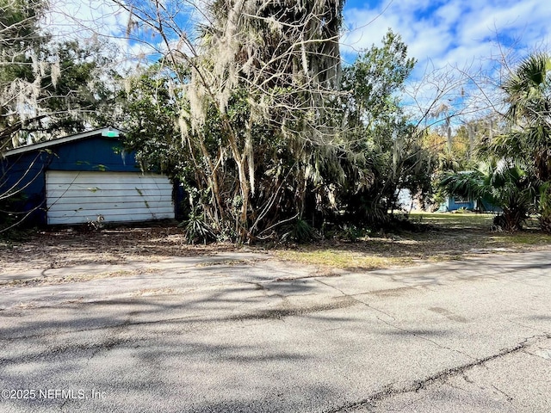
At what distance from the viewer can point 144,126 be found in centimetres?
727

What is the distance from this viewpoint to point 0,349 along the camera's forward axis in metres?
2.47

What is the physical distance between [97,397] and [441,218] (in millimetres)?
16979

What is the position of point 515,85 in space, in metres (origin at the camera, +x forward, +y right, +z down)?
(9.41, 6.72, -3.39)

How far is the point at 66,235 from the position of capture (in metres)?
9.25

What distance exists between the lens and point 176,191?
11914mm

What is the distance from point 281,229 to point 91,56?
757cm

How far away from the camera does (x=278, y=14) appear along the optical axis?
7590 mm

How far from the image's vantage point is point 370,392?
203 centimetres

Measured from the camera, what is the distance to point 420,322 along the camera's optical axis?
10.2 ft

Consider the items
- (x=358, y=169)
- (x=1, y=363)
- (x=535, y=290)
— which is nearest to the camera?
(x=1, y=363)

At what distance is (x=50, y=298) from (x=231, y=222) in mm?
4431

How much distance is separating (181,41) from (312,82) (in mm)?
2798

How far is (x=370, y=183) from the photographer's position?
9188mm

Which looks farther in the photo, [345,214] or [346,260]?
[345,214]

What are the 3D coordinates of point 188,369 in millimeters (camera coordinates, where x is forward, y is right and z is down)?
(2258, -588, 1097)

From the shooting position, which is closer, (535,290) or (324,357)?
(324,357)

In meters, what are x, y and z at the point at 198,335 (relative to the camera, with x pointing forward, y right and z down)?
(2.79, -0.64, 1.07)

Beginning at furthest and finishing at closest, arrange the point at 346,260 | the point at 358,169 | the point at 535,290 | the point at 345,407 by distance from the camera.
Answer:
the point at 358,169 > the point at 346,260 > the point at 535,290 > the point at 345,407

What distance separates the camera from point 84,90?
30.5 feet

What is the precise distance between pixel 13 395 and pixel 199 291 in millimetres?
2174

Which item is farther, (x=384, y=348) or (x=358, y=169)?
(x=358, y=169)

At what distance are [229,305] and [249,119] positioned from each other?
407 centimetres
